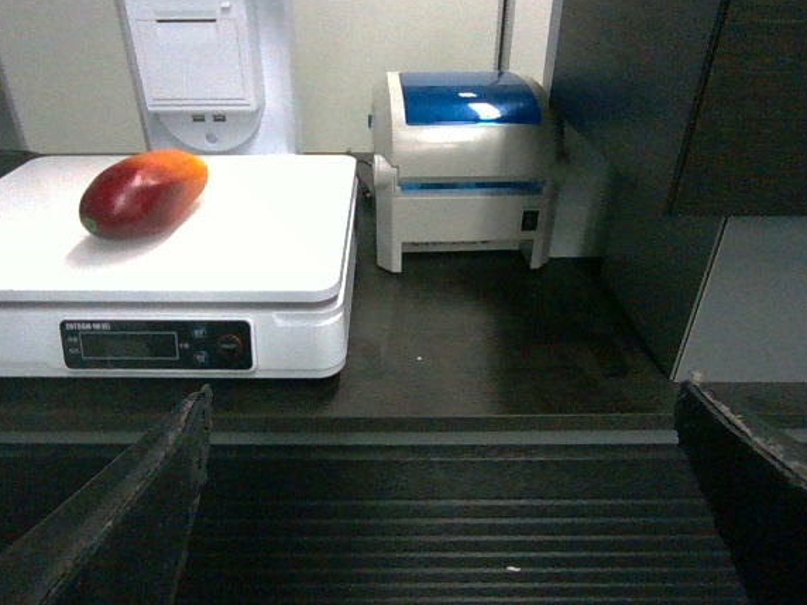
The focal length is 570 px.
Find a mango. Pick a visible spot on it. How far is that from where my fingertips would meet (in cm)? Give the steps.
Where the fingertips would meet: at (436, 406), depth ≈ 10.1 cm
Mango: at (143, 191), depth ≈ 40.6 cm
Forward = object depth - fingertip depth = 40.6 - 10.1 = 30.5 cm
Right of the fingertips ≈ -18.2 cm
Down from the fingertips ≈ -8.5 cm
Distance = sqrt(forward^2 + right^2 + down^2) = sqrt(30.5^2 + (-18.2)^2 + (-8.5)^2) = 36.5 cm
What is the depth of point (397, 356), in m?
0.452
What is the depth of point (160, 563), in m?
0.082
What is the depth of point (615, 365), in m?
0.440
